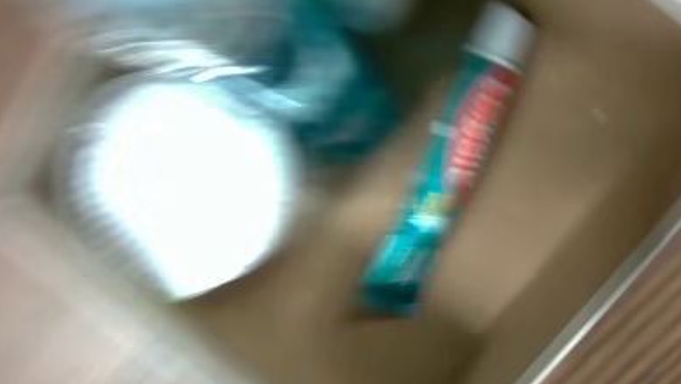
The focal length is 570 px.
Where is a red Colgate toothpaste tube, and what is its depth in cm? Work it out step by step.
Position in the image: (464, 127)
Opposite edges: (381, 313), (516, 12)
Apparent size = sqrt((516 - 381)^2 + (313 - 12)^2) = 330 px
Physical size: about 15.0 cm
Distance from the camera = focal length * physical size / apparent size = 570 * 15.0 / 330 = 25.9 cm
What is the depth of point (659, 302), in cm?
26.3
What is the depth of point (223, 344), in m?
0.23
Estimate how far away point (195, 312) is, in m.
0.23
